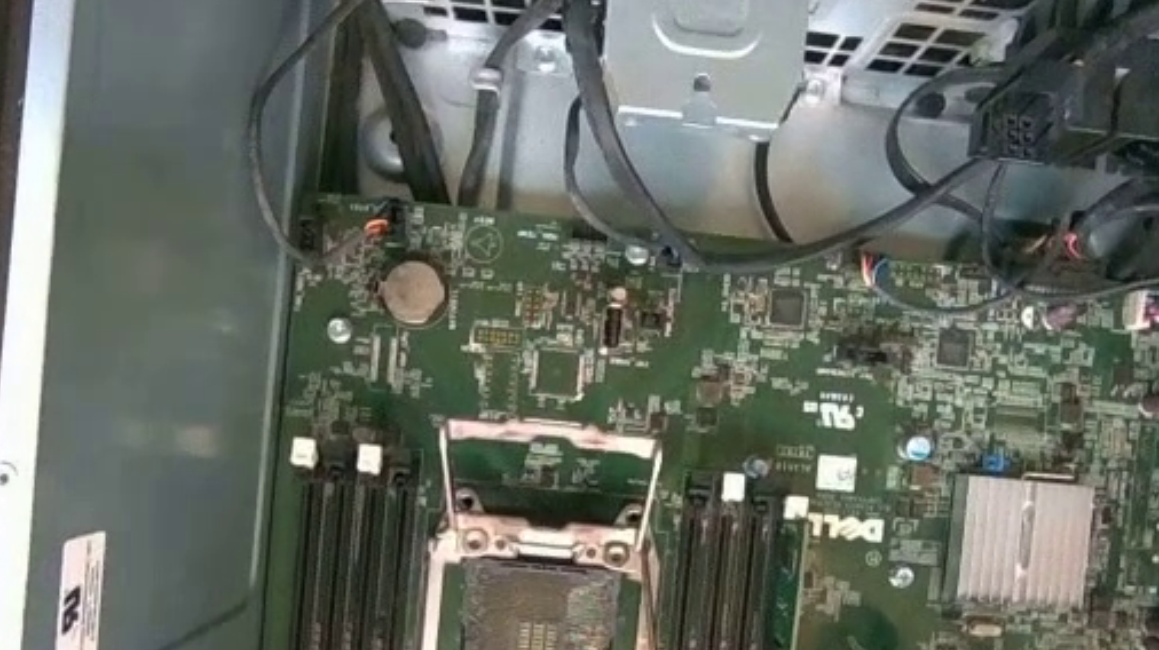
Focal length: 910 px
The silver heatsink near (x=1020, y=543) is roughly 4.8 centimeters across.
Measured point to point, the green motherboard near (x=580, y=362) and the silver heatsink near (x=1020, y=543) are 16.0 centimeters apart.
